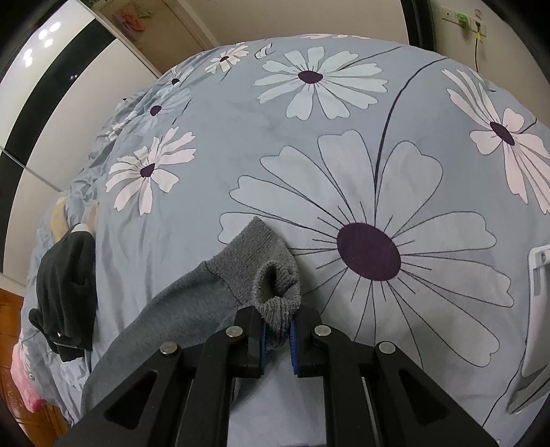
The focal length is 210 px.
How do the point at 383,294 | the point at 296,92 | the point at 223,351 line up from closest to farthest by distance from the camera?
the point at 223,351 < the point at 383,294 < the point at 296,92

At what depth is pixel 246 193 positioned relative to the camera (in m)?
0.18

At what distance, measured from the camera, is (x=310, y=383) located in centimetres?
11.3

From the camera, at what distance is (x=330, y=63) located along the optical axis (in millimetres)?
207

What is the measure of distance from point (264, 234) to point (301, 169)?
64mm

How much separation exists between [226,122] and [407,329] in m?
0.28

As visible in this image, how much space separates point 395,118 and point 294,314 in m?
0.19

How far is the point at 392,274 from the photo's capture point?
4.58 inches

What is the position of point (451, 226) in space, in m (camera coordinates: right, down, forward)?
(0.126, -0.007, 0.107)

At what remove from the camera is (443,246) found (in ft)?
0.35

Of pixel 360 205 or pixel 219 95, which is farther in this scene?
pixel 219 95

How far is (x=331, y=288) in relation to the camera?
0.13 m

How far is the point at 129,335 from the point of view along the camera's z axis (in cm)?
15.9

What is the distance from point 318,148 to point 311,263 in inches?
3.94

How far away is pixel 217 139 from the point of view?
0.754 feet

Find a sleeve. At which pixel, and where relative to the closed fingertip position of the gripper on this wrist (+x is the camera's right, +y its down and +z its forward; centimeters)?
(165, 319), offset (-9.2, 3.4, 2.2)

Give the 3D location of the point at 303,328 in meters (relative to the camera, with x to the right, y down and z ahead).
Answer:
(0.013, 0.040, 0.085)

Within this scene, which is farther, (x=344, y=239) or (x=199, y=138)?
(x=199, y=138)
